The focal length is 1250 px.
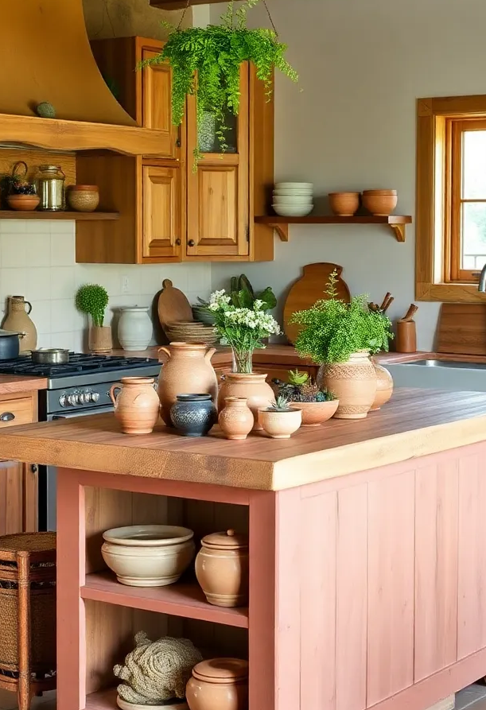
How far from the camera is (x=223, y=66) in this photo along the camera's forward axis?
4546 mm

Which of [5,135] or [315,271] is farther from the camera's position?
[315,271]

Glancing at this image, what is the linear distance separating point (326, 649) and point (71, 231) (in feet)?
12.2

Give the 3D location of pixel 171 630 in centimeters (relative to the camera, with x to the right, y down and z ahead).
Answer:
(-24, 94, 427)

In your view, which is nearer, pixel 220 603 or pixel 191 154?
pixel 220 603

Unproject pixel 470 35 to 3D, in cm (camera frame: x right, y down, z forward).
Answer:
(121, -170, 660)

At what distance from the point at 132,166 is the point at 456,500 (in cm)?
313

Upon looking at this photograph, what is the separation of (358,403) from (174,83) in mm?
1521

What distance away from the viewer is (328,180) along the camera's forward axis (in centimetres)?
722

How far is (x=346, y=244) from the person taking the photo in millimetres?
7191

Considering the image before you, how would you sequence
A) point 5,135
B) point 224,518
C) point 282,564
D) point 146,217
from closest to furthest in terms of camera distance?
point 282,564, point 224,518, point 5,135, point 146,217

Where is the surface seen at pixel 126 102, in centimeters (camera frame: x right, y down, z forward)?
(-61, -133, 656)

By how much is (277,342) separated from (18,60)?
95.9 inches

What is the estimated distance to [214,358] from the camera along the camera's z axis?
6.50 metres

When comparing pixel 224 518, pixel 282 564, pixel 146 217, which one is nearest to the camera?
pixel 282 564

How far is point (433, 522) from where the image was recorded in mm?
4029

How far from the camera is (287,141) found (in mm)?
7341

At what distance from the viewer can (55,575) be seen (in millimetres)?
4038

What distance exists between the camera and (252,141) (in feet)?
23.4

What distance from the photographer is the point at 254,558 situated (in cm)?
337

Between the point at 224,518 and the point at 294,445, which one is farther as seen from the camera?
the point at 224,518

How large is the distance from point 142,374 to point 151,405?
93.0 inches

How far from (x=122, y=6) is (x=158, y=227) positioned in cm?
128
